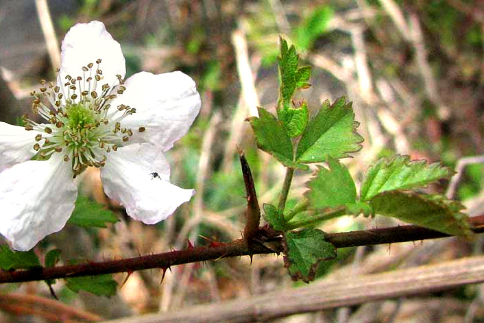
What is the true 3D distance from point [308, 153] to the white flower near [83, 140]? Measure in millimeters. About 35 millimeters.
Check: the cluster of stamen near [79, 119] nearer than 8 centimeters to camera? No.
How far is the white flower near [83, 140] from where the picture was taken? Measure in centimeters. About 12.0 centimeters.
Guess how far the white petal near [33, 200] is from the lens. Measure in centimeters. About 10.8 centimeters.
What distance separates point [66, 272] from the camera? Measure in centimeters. About 10.9 centimeters.
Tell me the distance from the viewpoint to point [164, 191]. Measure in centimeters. About 10.9 centimeters.
